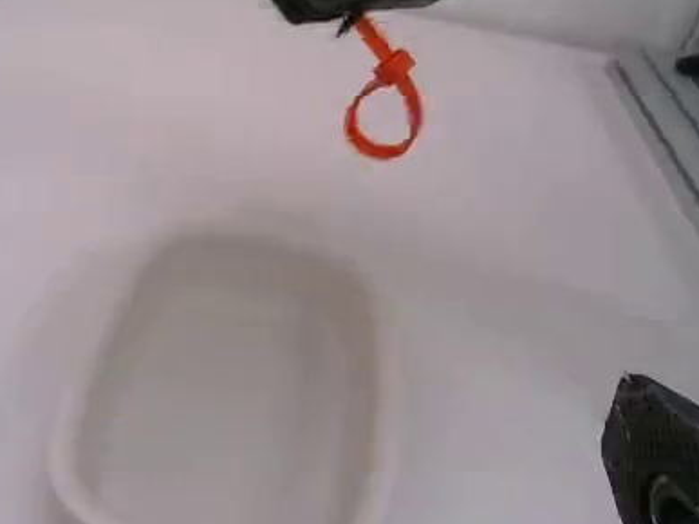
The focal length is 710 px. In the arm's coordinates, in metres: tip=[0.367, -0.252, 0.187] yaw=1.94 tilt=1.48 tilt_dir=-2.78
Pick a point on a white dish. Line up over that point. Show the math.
White dish: at (78, 445)
Where the gripper would land: below the image
Error right in the image: about -0.060 m
Error up in the image: about 0.128 m
Image right, in the arm's axes = (cos(yaw), sin(yaw)) = (cos(1.94), sin(1.94)) = (-0.361, 0.933)
Image up, in the arm's axes = (-sin(yaw), cos(yaw)) = (-0.933, -0.361)
Move = error right * image right + error up * image up = -0.060 * (-0.361, 0.933) + 0.128 * (-0.933, -0.361) = (-0.098, -0.102) m
Goal = tip + move = (0.367, -0.252) + (-0.098, -0.102) = (0.269, -0.354) m
Distance to move = sqrt((-0.098)^2 + (-0.102)^2) = 0.141 m
Lined up already (within 0.02 m)? 0.141 >= 0.02, so no
